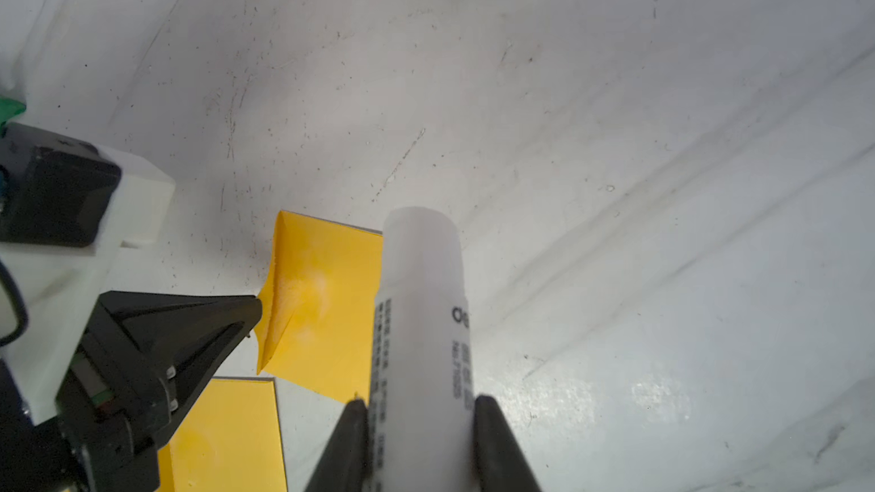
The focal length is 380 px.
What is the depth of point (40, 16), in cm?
34.3
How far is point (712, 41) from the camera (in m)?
0.185
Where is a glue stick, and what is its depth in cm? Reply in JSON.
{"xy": [421, 487], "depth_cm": 6.8}
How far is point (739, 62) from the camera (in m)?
0.182
